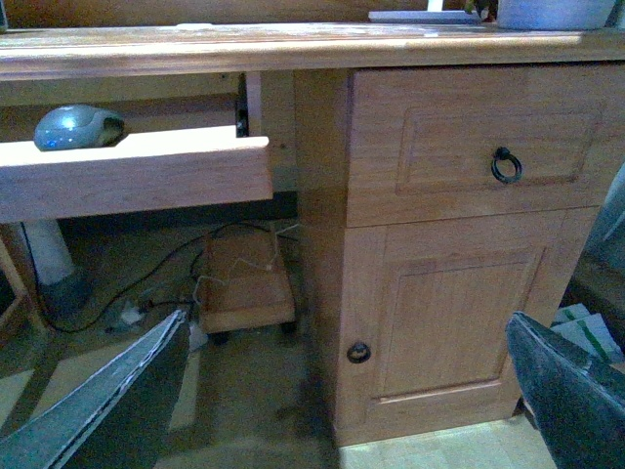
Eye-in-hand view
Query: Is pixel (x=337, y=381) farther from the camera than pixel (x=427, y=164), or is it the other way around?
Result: Pixel (x=337, y=381)
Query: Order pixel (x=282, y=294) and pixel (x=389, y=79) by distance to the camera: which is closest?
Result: Pixel (x=389, y=79)
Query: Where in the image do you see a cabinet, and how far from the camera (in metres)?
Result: (x=439, y=195), 0.516 m
